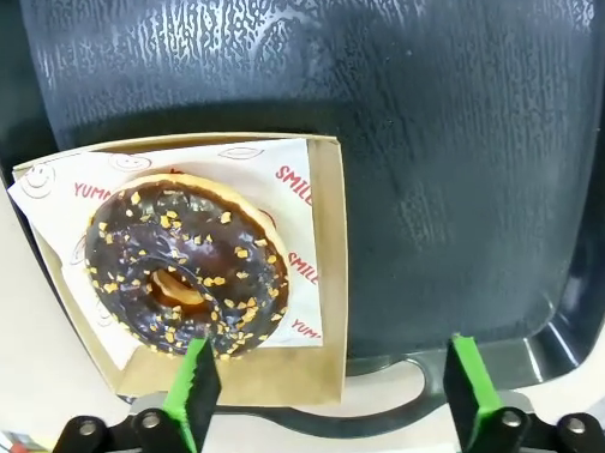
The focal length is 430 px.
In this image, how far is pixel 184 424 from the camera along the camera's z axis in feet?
0.333

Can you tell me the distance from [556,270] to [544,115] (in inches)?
3.57

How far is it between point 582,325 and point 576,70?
5.64 inches

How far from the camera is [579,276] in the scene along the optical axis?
7.97 inches

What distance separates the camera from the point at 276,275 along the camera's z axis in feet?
0.549

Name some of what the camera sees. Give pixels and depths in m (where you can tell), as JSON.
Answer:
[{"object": "textured black plastic tray", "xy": [466, 113], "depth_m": 0.165}, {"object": "glossy chocolate-brown sprinkled ring donut", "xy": [184, 263]}]

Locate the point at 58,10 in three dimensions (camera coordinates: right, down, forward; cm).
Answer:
(-10.1, -8.9, 14.4)

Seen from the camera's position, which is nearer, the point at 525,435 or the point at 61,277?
the point at 525,435

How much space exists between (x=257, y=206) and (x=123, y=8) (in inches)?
3.76

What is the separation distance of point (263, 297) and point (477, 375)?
0.297ft

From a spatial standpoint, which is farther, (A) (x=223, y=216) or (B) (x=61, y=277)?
(B) (x=61, y=277)

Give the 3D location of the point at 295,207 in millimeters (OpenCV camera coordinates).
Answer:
(-2, -7, 160)

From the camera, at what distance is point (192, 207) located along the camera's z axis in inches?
6.17

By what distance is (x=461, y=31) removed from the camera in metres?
0.148

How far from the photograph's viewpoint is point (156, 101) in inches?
6.53

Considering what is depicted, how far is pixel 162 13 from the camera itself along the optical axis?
0.482 feet

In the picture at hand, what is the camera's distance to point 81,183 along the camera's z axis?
0.505 ft

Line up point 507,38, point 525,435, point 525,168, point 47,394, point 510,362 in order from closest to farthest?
1. point 525,435
2. point 507,38
3. point 525,168
4. point 510,362
5. point 47,394
